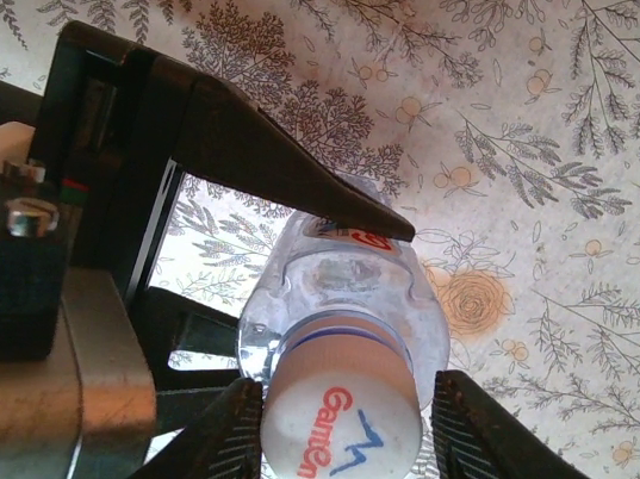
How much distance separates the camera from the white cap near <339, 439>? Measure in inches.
3 inches
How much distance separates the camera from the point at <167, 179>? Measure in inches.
5 inches
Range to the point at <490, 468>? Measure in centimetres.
6 centimetres
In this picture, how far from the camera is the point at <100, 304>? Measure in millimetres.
79 millimetres
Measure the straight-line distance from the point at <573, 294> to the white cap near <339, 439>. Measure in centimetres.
23 centimetres
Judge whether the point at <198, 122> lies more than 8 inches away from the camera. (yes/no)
no
